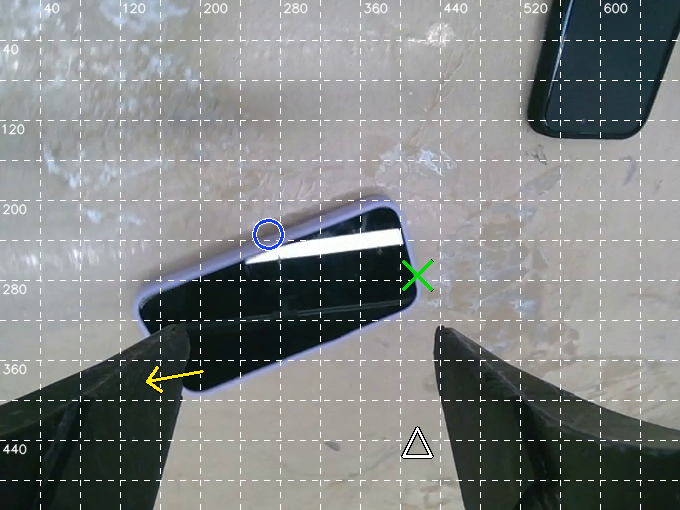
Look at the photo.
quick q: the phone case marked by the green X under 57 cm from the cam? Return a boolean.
true
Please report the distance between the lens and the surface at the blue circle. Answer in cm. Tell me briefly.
Roughly 24.4 cm from the viewpoint.
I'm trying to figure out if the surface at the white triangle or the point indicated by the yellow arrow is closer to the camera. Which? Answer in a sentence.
That's the point indicated by the yellow arrow.
